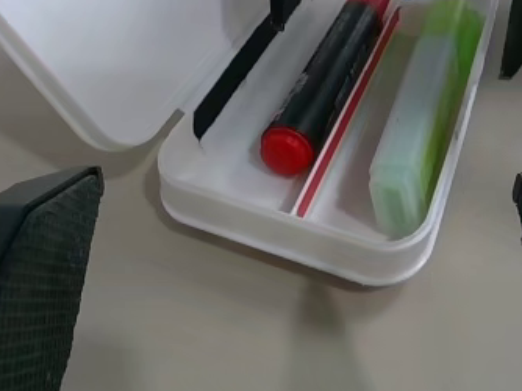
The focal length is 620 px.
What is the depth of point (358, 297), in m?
0.173
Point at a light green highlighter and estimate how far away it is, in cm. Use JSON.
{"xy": [411, 152], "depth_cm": 18.3}
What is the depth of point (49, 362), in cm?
7.8
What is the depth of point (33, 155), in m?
0.215
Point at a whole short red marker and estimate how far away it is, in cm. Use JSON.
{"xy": [296, 133], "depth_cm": 19.9}
